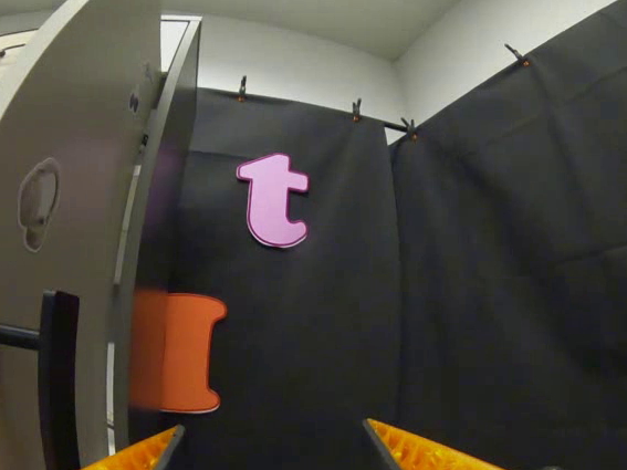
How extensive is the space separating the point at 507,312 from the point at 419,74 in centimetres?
147.9

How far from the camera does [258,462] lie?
59.2 centimetres

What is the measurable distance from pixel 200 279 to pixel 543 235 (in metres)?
0.70

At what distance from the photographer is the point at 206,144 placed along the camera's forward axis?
0.85m

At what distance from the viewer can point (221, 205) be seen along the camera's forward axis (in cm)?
79.4

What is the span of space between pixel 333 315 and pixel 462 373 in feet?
1.06

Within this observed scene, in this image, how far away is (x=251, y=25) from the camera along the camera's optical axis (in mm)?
1587

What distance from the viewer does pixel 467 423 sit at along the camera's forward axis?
576 mm

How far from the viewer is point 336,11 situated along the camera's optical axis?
5.039 ft

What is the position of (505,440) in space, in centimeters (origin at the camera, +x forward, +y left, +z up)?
(48.2, -38.1, -41.7)

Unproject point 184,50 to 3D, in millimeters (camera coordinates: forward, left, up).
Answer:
(384, 158, 281)

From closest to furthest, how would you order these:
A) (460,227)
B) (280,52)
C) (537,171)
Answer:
1. (537,171)
2. (460,227)
3. (280,52)

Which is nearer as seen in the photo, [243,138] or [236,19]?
[243,138]

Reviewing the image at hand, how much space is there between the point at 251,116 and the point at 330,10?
119.3 centimetres

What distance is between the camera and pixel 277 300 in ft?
2.44

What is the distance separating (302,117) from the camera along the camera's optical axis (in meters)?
0.97

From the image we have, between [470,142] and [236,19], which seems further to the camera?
[236,19]

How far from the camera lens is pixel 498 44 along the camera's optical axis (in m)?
1.11

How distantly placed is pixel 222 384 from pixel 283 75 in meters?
1.44

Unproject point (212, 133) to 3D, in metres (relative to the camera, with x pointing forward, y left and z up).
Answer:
(0.872, 0.257, 0.310)

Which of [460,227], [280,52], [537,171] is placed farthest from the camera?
[280,52]

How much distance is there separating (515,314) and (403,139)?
2.209ft
